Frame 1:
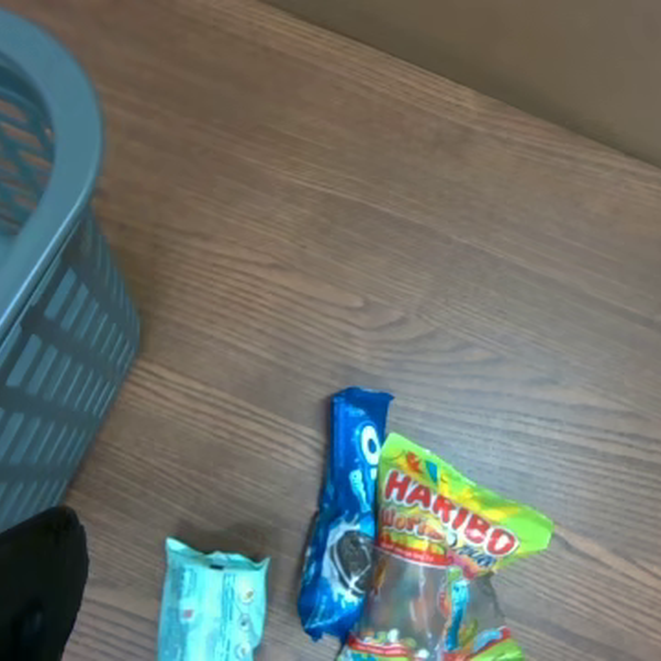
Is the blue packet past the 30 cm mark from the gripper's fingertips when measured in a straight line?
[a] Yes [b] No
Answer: a
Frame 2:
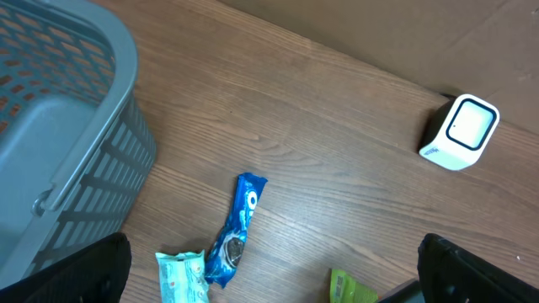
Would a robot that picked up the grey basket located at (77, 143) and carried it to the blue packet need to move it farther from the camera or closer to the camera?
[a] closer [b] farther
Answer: b
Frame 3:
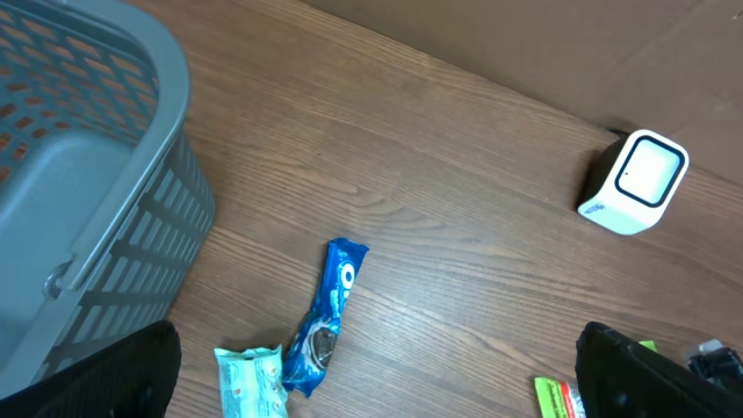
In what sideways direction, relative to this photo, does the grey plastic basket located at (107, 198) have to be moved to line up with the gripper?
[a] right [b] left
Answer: a
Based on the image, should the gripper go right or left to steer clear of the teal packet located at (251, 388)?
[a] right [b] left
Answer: a
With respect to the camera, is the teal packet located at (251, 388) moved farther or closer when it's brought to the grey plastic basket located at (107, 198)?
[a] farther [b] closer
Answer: b
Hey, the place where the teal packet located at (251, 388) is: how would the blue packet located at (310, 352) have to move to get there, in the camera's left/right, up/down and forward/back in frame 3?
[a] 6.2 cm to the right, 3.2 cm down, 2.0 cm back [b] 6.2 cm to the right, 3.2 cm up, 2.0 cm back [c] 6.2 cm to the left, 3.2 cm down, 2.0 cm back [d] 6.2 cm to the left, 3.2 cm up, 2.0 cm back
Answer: c
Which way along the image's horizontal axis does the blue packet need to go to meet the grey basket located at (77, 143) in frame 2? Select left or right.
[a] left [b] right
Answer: a
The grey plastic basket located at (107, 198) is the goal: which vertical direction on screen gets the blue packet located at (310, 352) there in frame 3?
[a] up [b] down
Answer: a
